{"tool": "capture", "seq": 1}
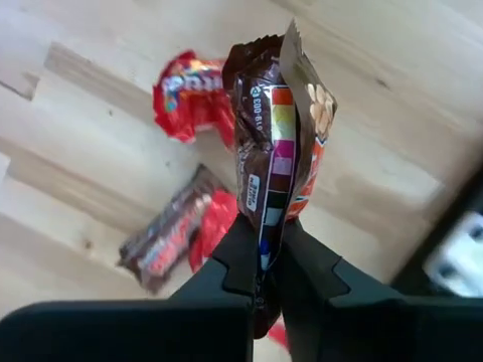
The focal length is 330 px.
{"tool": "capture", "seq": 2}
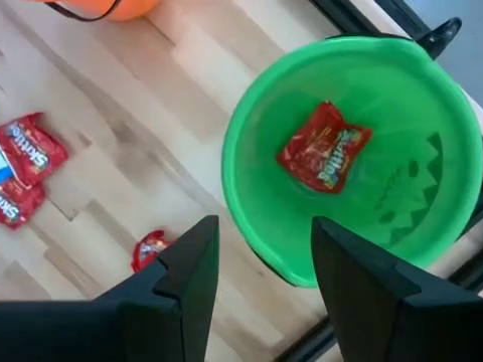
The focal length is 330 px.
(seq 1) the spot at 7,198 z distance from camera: 0.237 metres
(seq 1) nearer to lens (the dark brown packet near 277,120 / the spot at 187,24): the dark brown packet near 277,120
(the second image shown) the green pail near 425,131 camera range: 0.244 metres
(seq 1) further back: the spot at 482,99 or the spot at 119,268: the spot at 119,268
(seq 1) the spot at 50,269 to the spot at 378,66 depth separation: 0.049 metres
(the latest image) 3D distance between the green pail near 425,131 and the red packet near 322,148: 0.101 metres
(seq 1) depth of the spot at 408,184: 0.220 metres
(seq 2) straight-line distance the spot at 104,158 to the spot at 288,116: 0.212 metres
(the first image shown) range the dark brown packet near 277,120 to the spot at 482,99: 0.191 metres
